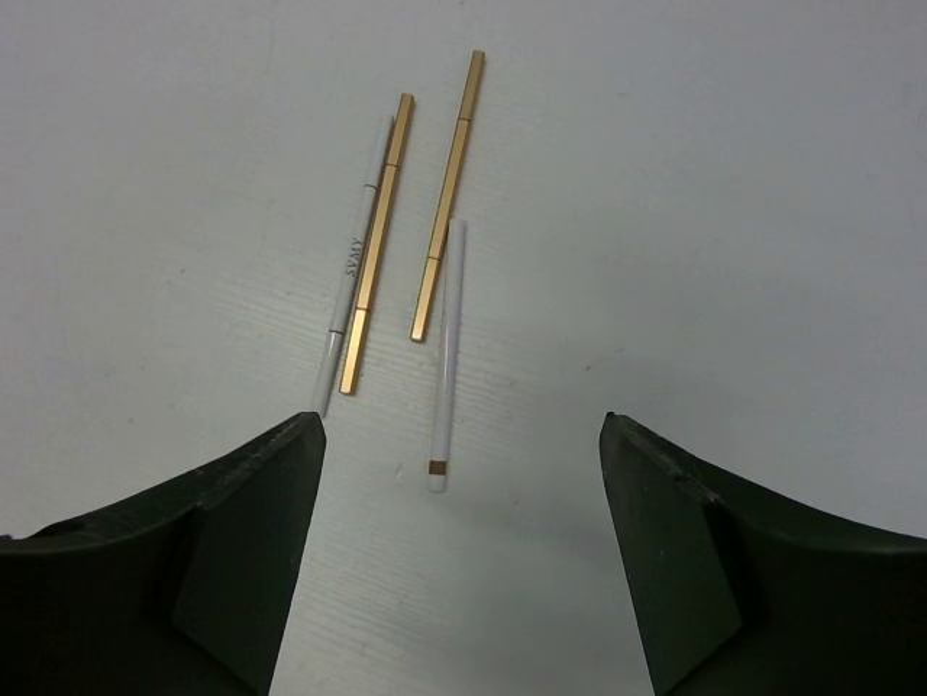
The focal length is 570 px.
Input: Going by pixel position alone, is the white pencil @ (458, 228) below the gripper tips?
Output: No.
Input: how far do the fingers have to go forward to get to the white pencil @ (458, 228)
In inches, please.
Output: 5.4 inches forward.
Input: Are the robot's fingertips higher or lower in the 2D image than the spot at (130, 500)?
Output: Higher.
